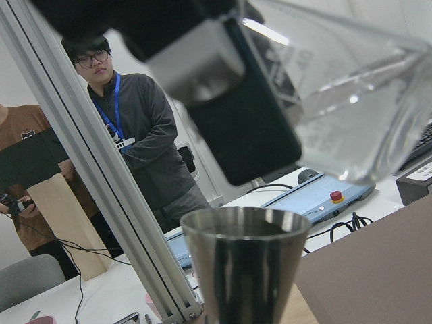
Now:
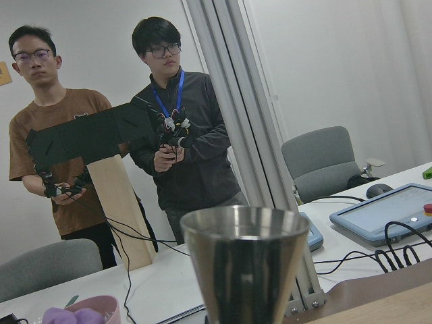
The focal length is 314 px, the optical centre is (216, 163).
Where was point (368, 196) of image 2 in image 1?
[298, 182]
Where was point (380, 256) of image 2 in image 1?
hidden
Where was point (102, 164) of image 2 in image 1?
[42, 186]
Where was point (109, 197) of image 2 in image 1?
[53, 216]
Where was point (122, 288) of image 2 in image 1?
[77, 300]
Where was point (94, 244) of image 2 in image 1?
[53, 259]
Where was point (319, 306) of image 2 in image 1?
[196, 317]
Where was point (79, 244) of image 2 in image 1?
[40, 260]
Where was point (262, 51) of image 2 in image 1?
hidden
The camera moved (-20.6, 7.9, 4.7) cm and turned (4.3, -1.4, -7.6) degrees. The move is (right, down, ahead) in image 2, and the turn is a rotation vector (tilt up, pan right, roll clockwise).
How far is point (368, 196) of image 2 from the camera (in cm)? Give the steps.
In image 1: (298, 182)
Lens distortion: small
Without the rotation = (298, 182) rotated by (-4.3, 1.4, 7.6) degrees = (302, 217)
Parallax in x = 302 - 368 = -66 px
Pixels from centre = 302 - 216 = 86 px
Depth = (focal length · move right - pixels from centre · move ahead) / parallax = (314 · (-20.6) - 86 · 4.7) / (-66) = (-6468.4 - 404.2) / (-66) = -6872.6 / (-66) = 104.1 cm
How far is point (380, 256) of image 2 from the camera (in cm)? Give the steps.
In image 1: hidden, so can't triangulate
Estimated depth ≈ 71.4 cm
